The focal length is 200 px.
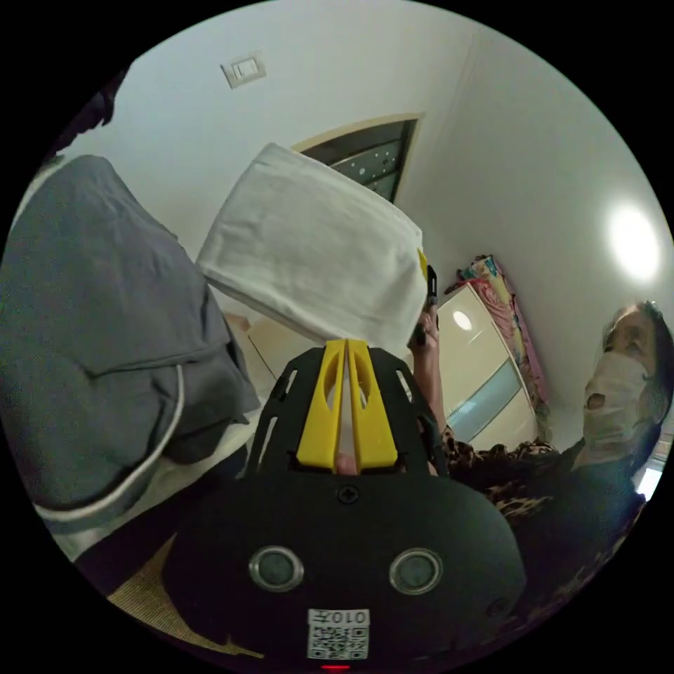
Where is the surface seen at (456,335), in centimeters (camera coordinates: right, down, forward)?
(123.2, -9.5, 186.1)

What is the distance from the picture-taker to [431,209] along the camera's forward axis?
2216 mm

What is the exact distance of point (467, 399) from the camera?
6.086 feet

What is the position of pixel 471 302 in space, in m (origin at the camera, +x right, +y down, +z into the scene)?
(1.465, -0.457, 1.878)

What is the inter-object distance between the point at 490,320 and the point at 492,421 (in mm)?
1218

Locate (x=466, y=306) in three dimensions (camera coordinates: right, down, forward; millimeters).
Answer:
(1389, -412, 1874)

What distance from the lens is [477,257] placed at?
219.8cm

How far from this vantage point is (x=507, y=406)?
187.1 centimetres

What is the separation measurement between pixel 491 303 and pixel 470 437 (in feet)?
5.158

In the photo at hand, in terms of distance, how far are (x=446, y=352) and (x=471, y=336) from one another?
38.2cm

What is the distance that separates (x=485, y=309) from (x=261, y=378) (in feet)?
8.730

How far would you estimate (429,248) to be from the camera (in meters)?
2.649

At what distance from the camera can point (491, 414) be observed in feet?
6.114

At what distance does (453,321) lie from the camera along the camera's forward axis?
6.114 feet

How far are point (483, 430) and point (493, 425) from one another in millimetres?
180

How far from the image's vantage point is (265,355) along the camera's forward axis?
7.983 ft

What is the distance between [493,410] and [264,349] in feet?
9.709

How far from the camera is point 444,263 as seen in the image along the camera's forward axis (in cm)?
262.1
